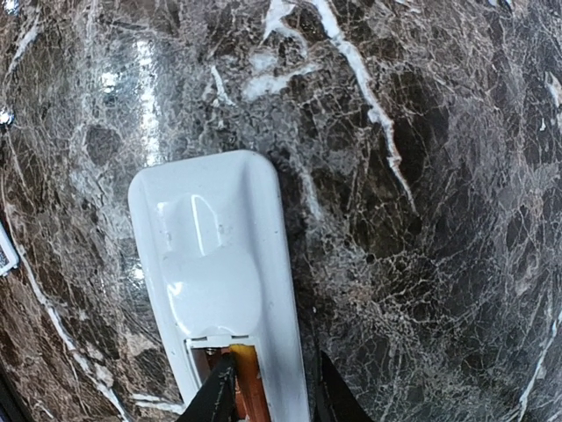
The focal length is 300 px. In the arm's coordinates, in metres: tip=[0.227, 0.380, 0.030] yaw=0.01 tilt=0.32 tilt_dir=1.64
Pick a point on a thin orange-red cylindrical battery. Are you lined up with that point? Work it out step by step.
Thin orange-red cylindrical battery: at (247, 379)
Going straight down, the gripper lands at: (273, 364)
Error right in the picture ≈ -0.008 m
Error up in the picture ≈ -0.002 m
Picture right, in the arm's axes = (cos(yaw), sin(yaw)) = (cos(0.01), sin(0.01)) = (1.000, 0.010)
Picture up, in the arm's axes = (-sin(yaw), cos(yaw)) = (-0.010, 1.000)
Move = error right × picture right + error up × picture up = -0.008 × (1.000, 0.010) + (-0.002) × (-0.010, 1.000) = (-0.008, -0.002) m
Target = tip + move = (0.227, 0.380) + (-0.008, -0.002) = (0.219, 0.378) m
Distance to move = √((-0.008)² + (-0.002)²) = 0.008 m
Lined up (within 0.02 m)? 0.008 < 0.02, so yes
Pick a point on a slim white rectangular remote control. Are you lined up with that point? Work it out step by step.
Slim white rectangular remote control: at (220, 265)
Going straight down, the gripper lands at: (273, 364)
Error right in the picture ≈ -0.016 m
Error up in the picture ≈ 0.037 m
Picture right, in the arm's axes = (cos(yaw), sin(yaw)) = (cos(0.01), sin(0.01)) = (1.000, 0.010)
Picture up, in the arm's axes = (-sin(yaw), cos(yaw)) = (-0.010, 1.000)
Move = error right × picture right + error up × picture up = -0.016 × (1.000, 0.010) + 0.037 × (-0.010, 1.000) = (-0.016, 0.037) m
Target = tip + move = (0.227, 0.380) + (-0.016, 0.037) = (0.211, 0.417) m
Distance to move = √((-0.016)² + 0.037²) = 0.040 m
Lined up (within 0.02 m)? 0.040 ≥ 0.02, so no
